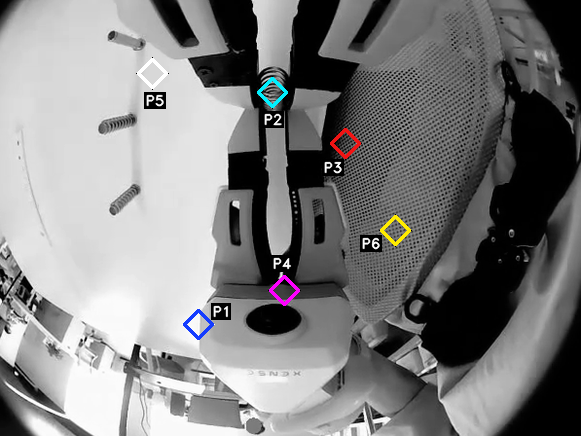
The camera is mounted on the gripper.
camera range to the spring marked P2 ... 0.094 m
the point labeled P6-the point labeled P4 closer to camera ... the point labeled P4
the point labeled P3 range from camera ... 0.242 m
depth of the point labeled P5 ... 0.146 m
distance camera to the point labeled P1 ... 0.400 m
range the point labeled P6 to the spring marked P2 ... 0.182 m
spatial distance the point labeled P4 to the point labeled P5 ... 0.249 m
